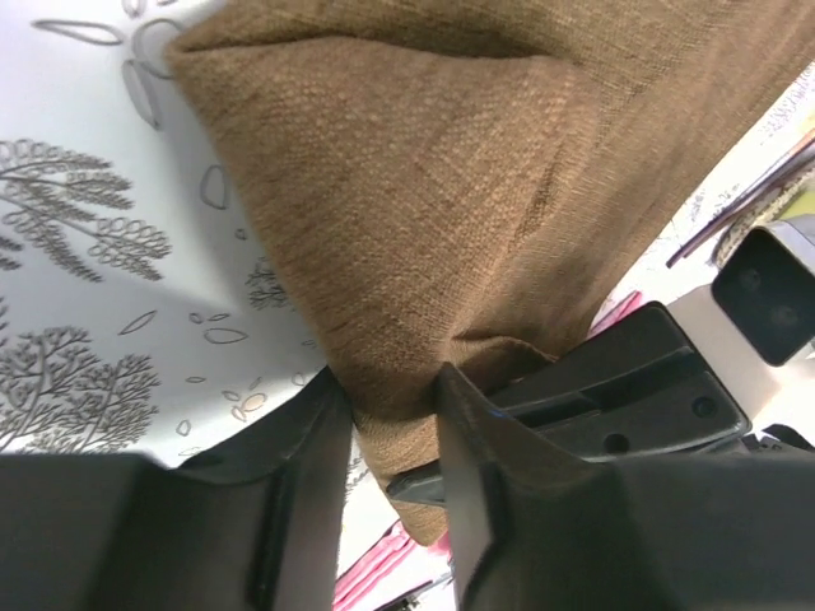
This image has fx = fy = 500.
How far must I translate sideways so my jaws align with the cloth located at (453, 171)? (Unit: centimeters) A rough figure will do.
Answer: right: 1 cm
